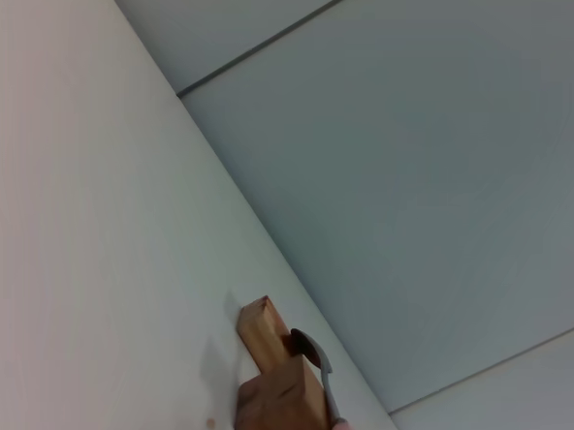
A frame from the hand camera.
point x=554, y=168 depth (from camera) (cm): 51.6
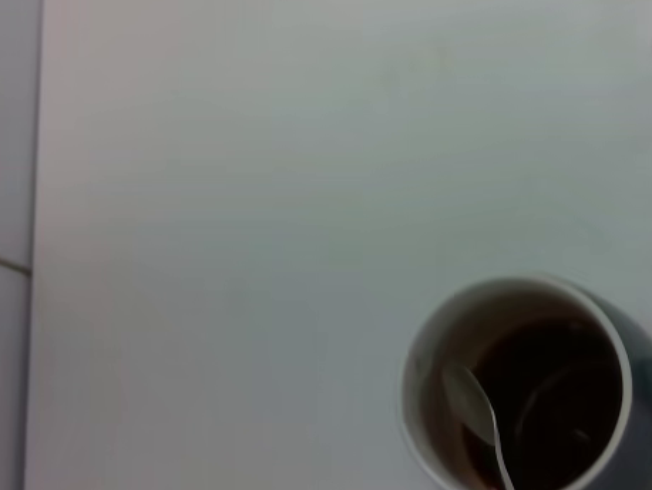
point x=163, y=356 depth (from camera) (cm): 46.8
